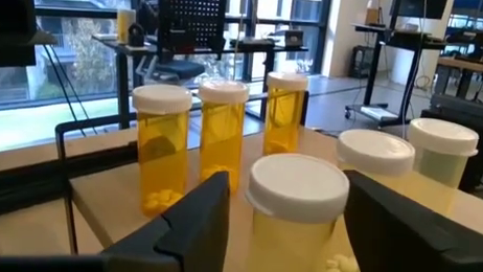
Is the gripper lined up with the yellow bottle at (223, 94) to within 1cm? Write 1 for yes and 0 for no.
0
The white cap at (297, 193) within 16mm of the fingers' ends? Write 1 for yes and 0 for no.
0
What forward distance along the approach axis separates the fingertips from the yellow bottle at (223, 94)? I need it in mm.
65mm.
